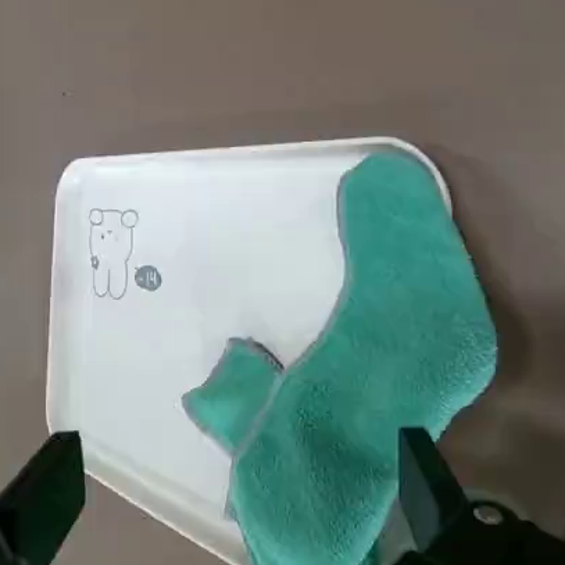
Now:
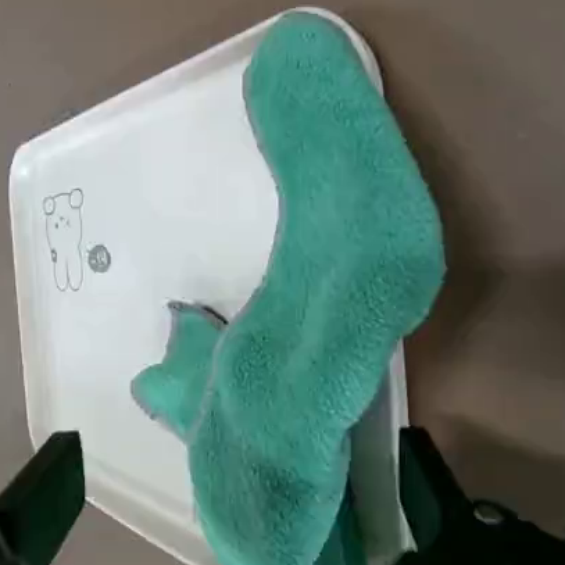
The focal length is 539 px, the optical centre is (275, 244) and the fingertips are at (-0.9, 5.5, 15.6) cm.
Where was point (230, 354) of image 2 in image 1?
[290, 395]
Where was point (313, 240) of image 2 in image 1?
[381, 322]
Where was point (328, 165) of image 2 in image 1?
[406, 273]
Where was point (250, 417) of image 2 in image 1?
[310, 450]
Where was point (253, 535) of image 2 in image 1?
[311, 542]
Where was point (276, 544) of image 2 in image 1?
[338, 553]
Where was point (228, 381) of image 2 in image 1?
[290, 417]
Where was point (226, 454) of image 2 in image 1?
[281, 474]
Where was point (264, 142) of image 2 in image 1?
[347, 237]
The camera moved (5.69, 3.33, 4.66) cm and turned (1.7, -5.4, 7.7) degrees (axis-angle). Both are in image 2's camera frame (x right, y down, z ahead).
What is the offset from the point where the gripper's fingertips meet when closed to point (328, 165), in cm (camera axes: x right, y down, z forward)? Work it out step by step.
In image 1: (406, 273)
Lens distortion: small
Corrected for the turn = (406, 273) rotated by (-1.7, 5.4, -7.7) degrees = (465, 268)
Shift in x = 465 - 328 = 137 px
Pixels from centre = 465 - 275 = 190 px
Depth = (focal length * move right - pixels from centre * move ahead) / shift = (539 * 5.69 - 190 * 4.66) / 137 = (3066.91 - 885.4) / 137 = 2181.51 / 137 = 15.9 cm
Right of the camera = (x - centre x) * depth / focal length = (328 - 275) * 15.9 / 539 = 1.6 cm
Down from the camera = (y - centre y) * depth / focal length = (165 - 244) * 15.9 / 539 = -2.3 cm
Offset = (right, down, depth) - fingertips = (1.6, -2.3, 15.9) - (-0.9, 5.5, 15.6) = (2.5, -7.8, 0.3) cm
Would the fingertips close on that exact spot? no
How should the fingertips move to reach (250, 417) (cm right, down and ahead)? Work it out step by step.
In image 1: (310, 450)
Lens distortion: small
Corrected for the turn = (310, 450) rotated by (-1.7, 5.4, -7.7) degrees = (391, 461)
Shift in x = 391 - 250 = 141 px
Pixels from centre = 391 - 275 = 116 px
Depth = (focal length * move right - pixels from centre * move ahead) / shift = (539 * 5.69 - 116 * 4.66) / 141 = (3066.91 - 540.56) / 141 = 2526.35 / 141 = 17.9 cm
Right of the camera = (x - centre x) * depth / focal length = (250 - 275) * 17.9 / 539 = -0.8 cm
Down from the camera = (y - centre y) * depth / focal length = (417 - 244) * 17.9 / 539 = 5.7 cm
Offset = (right, down, depth) - fingertips = (-0.8, 5.7, 17.9) - (-0.9, 5.5, 15.6) = (0.1, 0.2, 2.3) cm
Would the fingertips close on that exact spot? no
